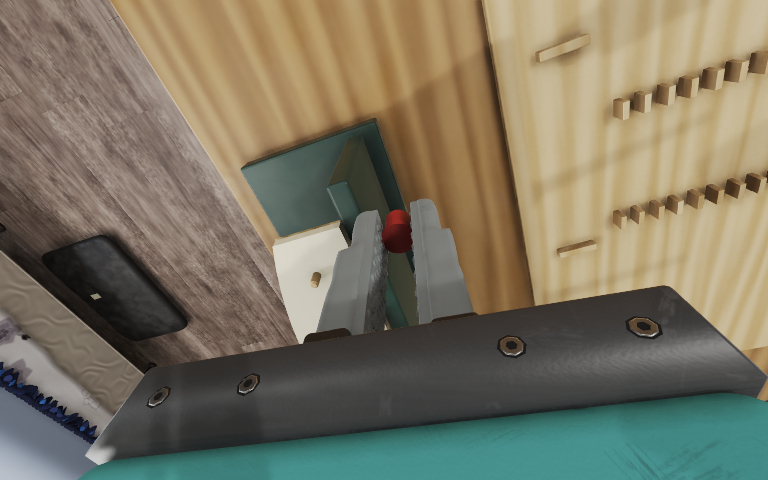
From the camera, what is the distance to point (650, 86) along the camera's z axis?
0.719 ft

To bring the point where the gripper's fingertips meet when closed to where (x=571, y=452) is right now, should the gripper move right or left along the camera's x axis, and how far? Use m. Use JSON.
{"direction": "right", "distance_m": 0.017}

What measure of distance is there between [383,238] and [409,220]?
0.052ft

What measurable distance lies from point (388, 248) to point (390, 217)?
0.57 inches

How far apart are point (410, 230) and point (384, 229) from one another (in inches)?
0.43

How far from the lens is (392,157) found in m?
0.257

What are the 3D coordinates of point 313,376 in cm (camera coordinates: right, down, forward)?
(-1.3, 2.6, 6.2)

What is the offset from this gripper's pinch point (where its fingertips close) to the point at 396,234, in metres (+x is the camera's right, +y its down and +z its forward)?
(-0.001, 0.005, -0.013)

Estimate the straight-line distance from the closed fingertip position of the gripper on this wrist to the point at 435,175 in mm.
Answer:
125

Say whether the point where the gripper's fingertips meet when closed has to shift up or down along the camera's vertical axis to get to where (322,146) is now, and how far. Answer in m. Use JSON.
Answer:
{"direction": "up", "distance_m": 0.060}

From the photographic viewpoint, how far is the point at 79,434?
1232 millimetres

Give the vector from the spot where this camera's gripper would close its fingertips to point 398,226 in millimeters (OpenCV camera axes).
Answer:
(-1, 2, -15)

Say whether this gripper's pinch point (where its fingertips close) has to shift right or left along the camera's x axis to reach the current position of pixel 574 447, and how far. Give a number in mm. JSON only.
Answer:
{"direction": "right", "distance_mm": 17}

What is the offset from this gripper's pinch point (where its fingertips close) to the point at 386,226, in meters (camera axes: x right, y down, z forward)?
(-0.006, 0.002, -0.013)

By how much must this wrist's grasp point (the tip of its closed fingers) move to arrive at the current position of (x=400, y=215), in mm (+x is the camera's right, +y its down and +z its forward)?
(1, -3, -6)

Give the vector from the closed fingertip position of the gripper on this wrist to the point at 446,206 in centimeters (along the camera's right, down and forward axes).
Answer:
(4.6, -2.1, 12.6)

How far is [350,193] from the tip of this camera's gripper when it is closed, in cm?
3.0

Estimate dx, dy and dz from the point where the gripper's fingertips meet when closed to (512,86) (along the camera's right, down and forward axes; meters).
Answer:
(0.080, -0.096, 0.069)

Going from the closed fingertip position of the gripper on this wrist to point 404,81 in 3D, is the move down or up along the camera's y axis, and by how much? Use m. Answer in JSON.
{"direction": "up", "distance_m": 0.103}

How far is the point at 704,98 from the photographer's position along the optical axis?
0.729 ft
